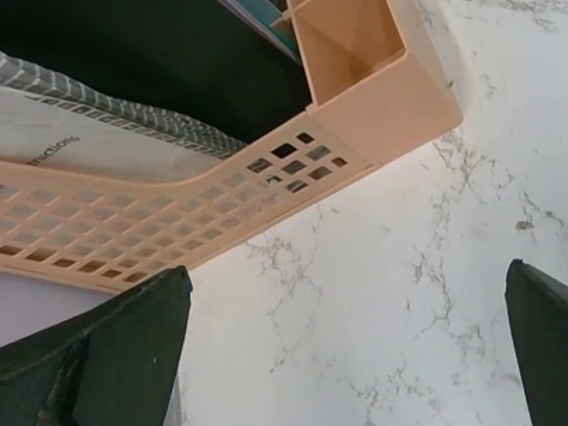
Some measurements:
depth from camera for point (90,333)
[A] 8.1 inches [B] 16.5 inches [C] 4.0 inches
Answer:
[C] 4.0 inches
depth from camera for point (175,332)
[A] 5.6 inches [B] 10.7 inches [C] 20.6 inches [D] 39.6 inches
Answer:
[A] 5.6 inches
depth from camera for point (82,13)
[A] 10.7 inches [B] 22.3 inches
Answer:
[A] 10.7 inches
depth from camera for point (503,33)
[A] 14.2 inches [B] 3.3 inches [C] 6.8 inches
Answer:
[A] 14.2 inches
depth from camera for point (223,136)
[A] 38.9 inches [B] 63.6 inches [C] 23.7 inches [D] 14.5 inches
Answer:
[D] 14.5 inches
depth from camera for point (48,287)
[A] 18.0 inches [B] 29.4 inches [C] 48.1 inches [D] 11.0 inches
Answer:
[A] 18.0 inches
